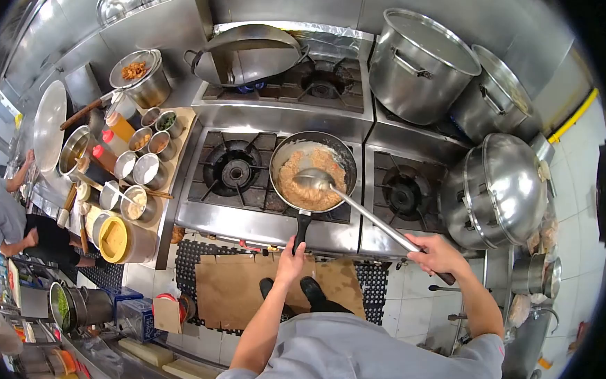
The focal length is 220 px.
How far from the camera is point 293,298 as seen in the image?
117.5 cm

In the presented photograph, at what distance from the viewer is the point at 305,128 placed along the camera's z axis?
0.873 m

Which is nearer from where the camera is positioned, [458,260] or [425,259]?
[458,260]

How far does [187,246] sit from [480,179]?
1.642 meters

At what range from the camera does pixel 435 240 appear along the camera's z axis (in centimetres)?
35.8

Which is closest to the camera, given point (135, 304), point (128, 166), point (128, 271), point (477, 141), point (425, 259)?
point (425, 259)

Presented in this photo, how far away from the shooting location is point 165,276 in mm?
1189

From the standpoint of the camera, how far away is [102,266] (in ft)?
3.675

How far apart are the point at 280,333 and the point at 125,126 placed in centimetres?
93.5

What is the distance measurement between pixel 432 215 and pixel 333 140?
20.26 inches

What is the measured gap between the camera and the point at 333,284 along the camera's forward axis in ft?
4.236

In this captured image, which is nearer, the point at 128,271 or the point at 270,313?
the point at 270,313

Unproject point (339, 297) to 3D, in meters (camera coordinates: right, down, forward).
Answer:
(0.247, 0.700, 1.258)

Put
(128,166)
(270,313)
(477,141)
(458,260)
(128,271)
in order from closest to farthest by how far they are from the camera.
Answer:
1. (458,260)
2. (270,313)
3. (128,166)
4. (477,141)
5. (128,271)

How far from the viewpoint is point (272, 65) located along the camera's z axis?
3.245 ft

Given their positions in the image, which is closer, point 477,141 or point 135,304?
point 477,141

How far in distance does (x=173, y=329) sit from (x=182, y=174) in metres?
0.934

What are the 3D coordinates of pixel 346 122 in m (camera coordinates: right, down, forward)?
(0.182, -0.274, 0.848)

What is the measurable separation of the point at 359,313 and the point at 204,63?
1.673m

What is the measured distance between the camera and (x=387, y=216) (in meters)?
0.733

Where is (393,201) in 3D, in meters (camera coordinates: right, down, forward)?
(0.352, 0.043, 0.779)

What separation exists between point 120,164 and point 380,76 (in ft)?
3.356

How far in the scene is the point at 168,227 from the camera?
64.6 cm
